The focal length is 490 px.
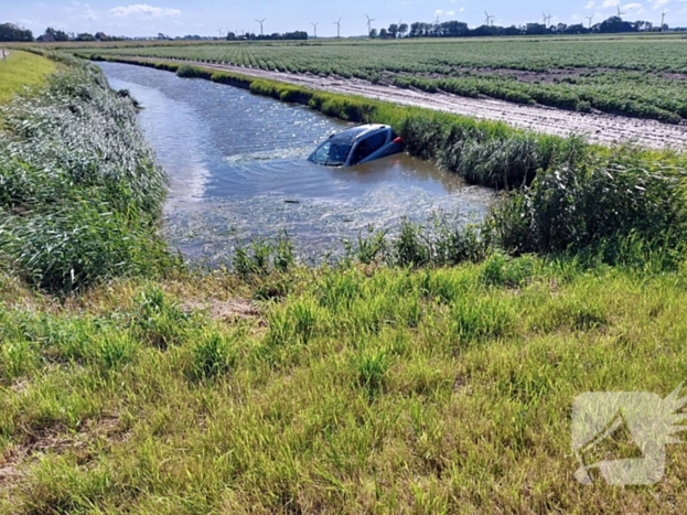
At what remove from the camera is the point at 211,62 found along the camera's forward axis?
70375 millimetres

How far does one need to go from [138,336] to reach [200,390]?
1.43m

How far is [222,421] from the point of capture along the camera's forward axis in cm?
349

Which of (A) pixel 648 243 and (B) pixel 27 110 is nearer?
(A) pixel 648 243

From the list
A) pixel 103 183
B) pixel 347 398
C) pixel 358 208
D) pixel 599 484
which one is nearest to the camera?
pixel 599 484

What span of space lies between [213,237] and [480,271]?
662 cm

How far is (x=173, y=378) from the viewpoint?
409 centimetres

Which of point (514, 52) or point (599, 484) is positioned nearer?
point (599, 484)

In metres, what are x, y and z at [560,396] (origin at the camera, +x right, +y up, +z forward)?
(1.62, -1.04, 3.57)

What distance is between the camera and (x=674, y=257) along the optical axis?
20.5ft

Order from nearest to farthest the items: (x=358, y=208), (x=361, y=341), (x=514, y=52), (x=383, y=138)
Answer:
1. (x=361, y=341)
2. (x=358, y=208)
3. (x=383, y=138)
4. (x=514, y=52)

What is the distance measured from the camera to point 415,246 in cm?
816

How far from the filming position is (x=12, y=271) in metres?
6.79

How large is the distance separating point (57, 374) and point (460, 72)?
47.8m

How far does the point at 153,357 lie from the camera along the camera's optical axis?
4.37 m

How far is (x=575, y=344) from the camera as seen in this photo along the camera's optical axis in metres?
4.27

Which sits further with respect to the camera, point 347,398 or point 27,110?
point 27,110

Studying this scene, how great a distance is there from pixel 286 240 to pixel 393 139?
9875 millimetres

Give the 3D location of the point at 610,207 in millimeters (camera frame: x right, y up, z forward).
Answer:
(4155, 772, 7429)

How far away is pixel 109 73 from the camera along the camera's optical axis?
197 ft

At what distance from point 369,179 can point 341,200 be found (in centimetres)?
237

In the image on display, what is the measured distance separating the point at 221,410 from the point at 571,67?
54.5 metres

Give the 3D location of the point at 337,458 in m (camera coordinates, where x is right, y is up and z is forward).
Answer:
(-0.03, -1.28, 3.10)
